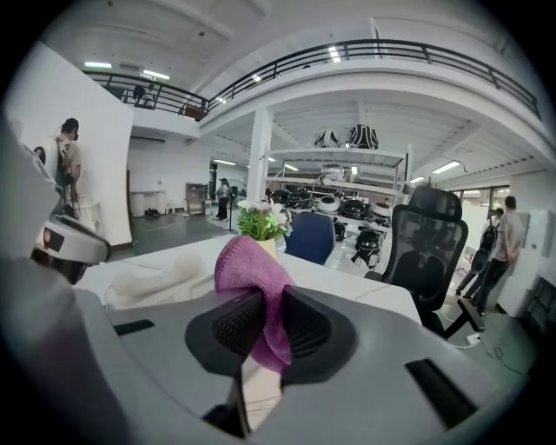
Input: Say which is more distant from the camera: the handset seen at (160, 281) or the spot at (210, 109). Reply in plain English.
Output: The spot at (210, 109) is farther.
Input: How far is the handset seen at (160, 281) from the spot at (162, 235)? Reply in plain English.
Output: Roughly 9.7 feet in a straight line.
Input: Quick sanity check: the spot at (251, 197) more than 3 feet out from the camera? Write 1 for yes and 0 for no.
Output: 1
